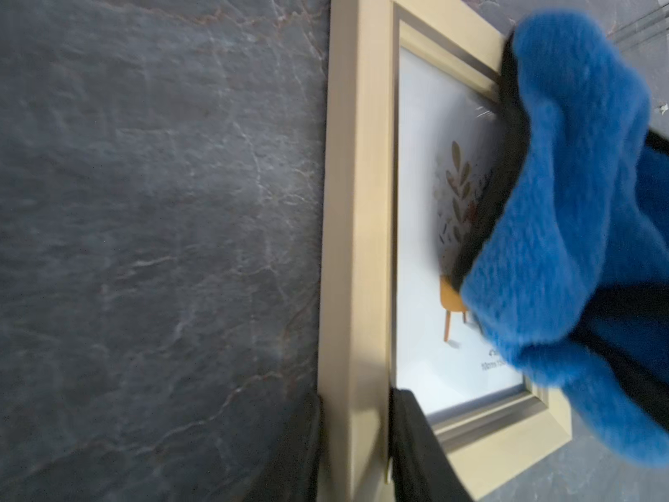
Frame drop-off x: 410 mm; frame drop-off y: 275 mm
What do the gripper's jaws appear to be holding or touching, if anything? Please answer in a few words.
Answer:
The edge of a pale frame.
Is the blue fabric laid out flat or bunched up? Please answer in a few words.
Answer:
Bunched up.
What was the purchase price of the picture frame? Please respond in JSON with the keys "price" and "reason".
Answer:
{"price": null, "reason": "The price cannot be determined from the photo."}
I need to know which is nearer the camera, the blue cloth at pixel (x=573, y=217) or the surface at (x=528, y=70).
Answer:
the blue cloth at pixel (x=573, y=217)
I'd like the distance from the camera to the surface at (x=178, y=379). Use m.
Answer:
~0.079 m
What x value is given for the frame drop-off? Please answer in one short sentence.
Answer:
The given x value for the frame drop-off is 410 mm.
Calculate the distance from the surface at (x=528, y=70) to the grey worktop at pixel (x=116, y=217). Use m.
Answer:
~0.157 m
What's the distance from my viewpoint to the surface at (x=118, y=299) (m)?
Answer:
~0.074 m
